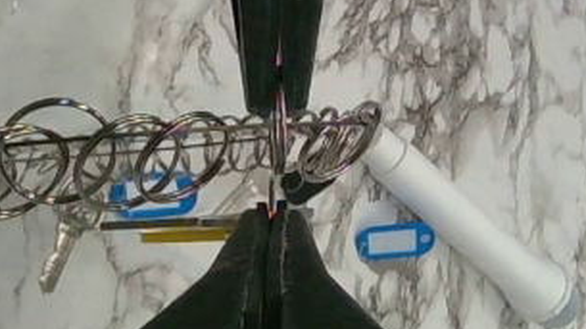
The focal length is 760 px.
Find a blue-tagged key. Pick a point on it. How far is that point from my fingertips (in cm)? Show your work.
Where the fingertips would meet: at (273, 227), depth ≈ 14.9 cm
Blue-tagged key: at (408, 239), depth ≈ 46.7 cm
Ahead = object depth - fingertip depth = 46.7 - 14.9 = 31.8 cm
Right of the fingertips ≈ 7.0 cm
Down from the fingertips ≈ 5.0 cm
Distance = √(ahead² + right² + down²) = √(31.8² + 7.0² + 5.0²) = 32.9 cm
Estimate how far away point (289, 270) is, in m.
0.111
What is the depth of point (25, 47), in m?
0.341
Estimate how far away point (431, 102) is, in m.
0.538
